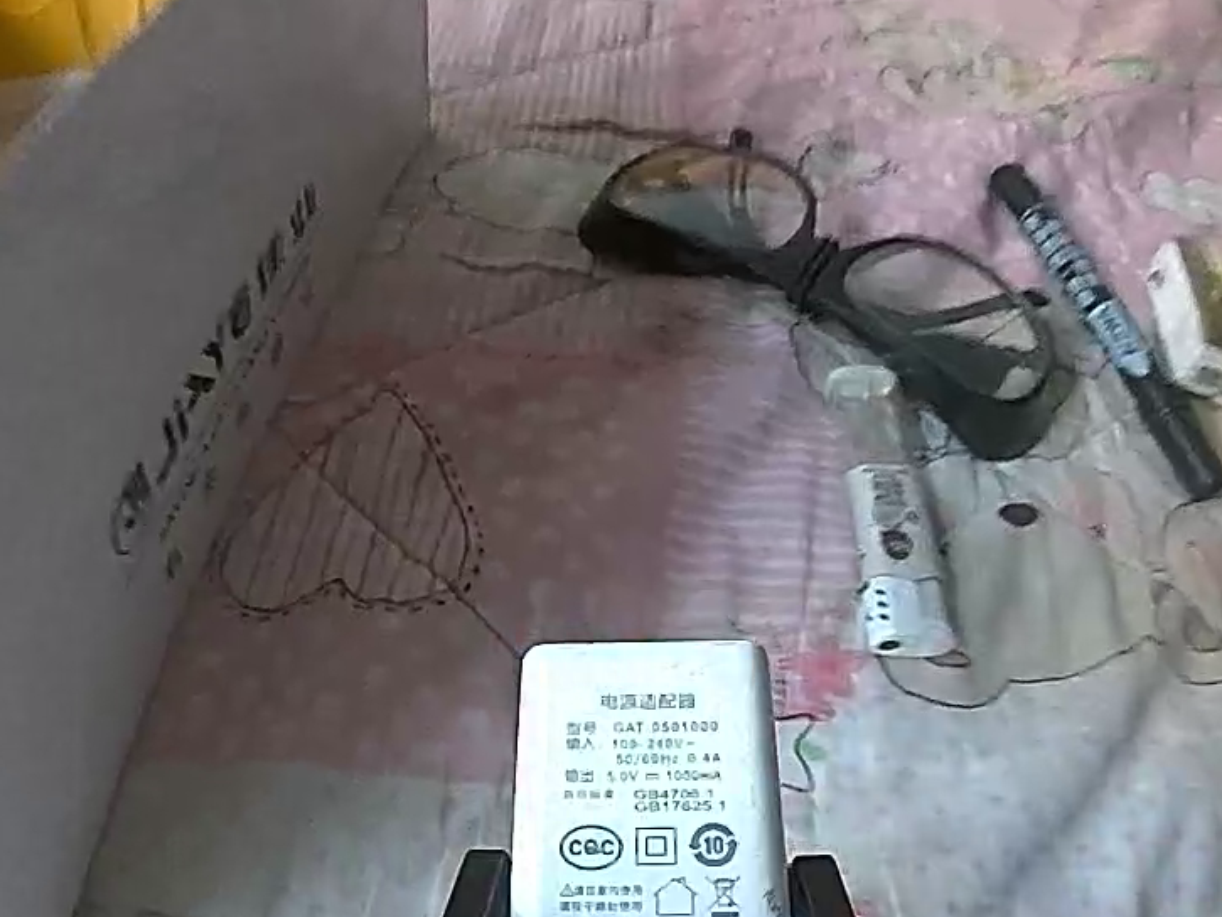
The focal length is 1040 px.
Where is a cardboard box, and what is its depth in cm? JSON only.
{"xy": [7, 415], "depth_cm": 12.9}
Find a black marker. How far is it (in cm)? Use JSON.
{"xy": [1094, 324], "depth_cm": 28.6}
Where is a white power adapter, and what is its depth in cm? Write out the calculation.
Location: (648, 811)
Opposite edges: (511, 892), (784, 883)
Size in the image = √((784 − 511)² + (892 − 883)²) = 273 px
True size ≈ 2.9 cm
Depth = focal length × true size ÷ size in the image = 1040 × 2.9 ÷ 273 = 11.0 cm
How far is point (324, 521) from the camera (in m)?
0.23
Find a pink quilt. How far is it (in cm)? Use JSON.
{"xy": [648, 31], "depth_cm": 36.2}
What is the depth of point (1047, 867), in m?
0.20
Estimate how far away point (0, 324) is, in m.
0.12
